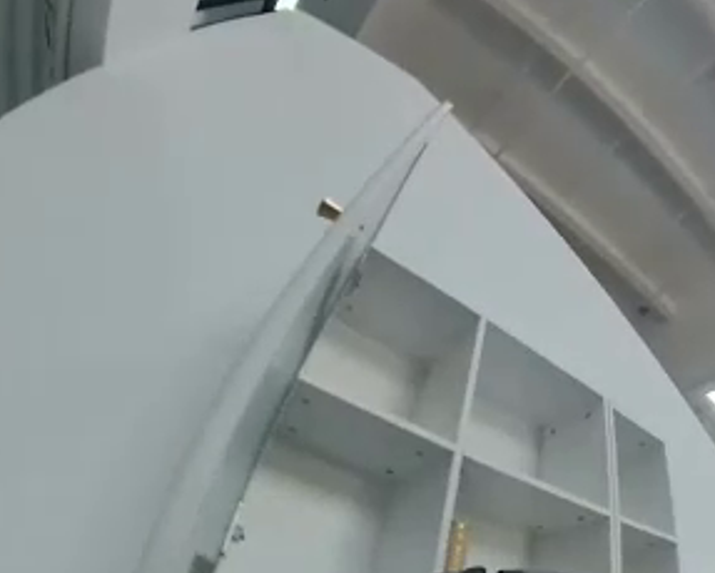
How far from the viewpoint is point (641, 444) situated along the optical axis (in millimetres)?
777

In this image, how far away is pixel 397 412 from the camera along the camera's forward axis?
0.80m

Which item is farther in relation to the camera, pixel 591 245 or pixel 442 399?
pixel 591 245

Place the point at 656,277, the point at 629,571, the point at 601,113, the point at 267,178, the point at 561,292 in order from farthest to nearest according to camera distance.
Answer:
the point at 656,277 > the point at 601,113 > the point at 561,292 > the point at 267,178 > the point at 629,571

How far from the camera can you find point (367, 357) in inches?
34.01

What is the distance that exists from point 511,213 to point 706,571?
1.86m

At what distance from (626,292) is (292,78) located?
16.445 ft

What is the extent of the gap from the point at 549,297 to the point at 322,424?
1.17m

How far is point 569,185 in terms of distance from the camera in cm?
417.1

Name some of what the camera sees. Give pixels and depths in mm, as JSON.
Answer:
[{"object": "cabinet door", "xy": [255, 392], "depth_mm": 191}]

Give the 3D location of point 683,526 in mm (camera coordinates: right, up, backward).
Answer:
(1220, -895, -865)

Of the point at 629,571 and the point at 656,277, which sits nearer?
the point at 629,571

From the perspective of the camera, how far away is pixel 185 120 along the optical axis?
1.16 m

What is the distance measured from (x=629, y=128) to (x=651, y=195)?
914 mm

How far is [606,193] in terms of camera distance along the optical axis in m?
3.99

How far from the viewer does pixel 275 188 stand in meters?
1.10

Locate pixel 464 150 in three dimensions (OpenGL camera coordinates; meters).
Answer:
(0.511, 0.719, -1.918)

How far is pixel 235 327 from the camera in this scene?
31.09 inches
